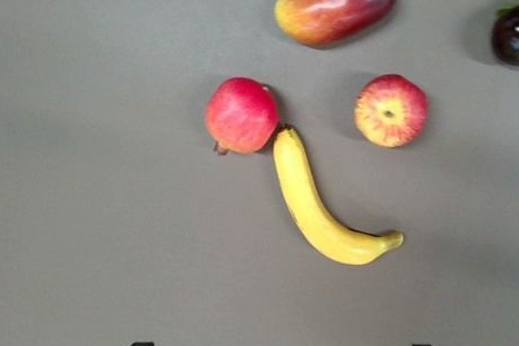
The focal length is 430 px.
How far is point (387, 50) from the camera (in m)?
0.472
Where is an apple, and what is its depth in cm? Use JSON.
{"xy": [391, 105], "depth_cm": 42.2}
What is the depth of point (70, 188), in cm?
55.9
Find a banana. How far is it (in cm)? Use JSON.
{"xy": [346, 246], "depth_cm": 49.5}
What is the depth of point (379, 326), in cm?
55.2
